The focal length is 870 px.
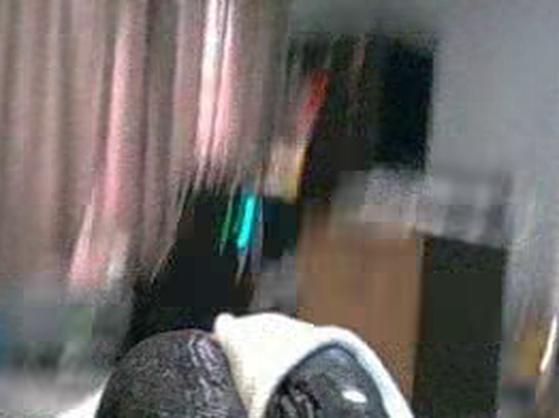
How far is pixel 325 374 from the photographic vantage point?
0.081 meters

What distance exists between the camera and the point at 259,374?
84 millimetres

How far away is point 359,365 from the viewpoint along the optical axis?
8.6 cm

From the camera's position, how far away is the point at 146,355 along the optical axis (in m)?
0.085

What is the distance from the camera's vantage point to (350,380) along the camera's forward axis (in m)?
0.080

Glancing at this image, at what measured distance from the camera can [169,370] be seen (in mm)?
81
